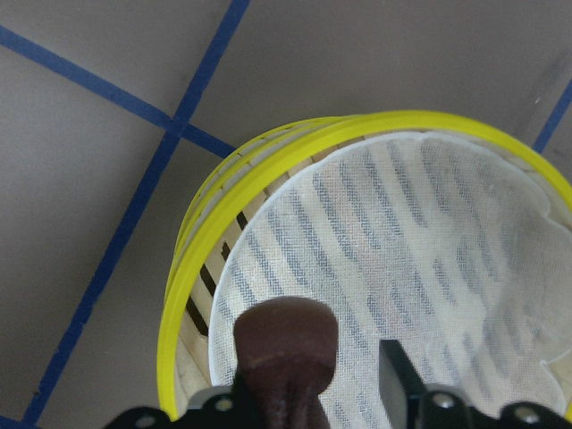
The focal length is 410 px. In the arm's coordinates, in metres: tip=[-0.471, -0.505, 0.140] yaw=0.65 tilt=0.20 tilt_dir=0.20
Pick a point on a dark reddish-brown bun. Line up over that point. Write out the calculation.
Dark reddish-brown bun: at (286, 335)
Going straight down, the gripper lands at: (270, 258)
Offset right in the image ~ -0.019 m (as if seen from straight overhead; perspective puts the point's pixel right of the landing spot)
Offset up in the image ~ 0.031 m (as if seen from straight overhead; perspective puts the point's pixel below the landing spot)
Image right, in the arm's axes = (cos(yaw), sin(yaw)) = (cos(0.65), sin(0.65)) = (0.796, 0.605)
Image up, in the arm's axes = (-sin(yaw), cos(yaw)) = (-0.605, 0.796)
Move = offset right * image right + offset up * image up = -0.019 * (0.796, 0.605) + 0.031 * (-0.605, 0.796) = (-0.034, 0.013) m
Goal = tip + move = (-0.471, -0.505) + (-0.034, 0.013) = (-0.505, -0.492) m
Distance to move = sqrt((-0.034)**2 + 0.013**2) = 0.036 m
Lined up to begin with (within 0.02 m)? 0.036 >= 0.02, so no
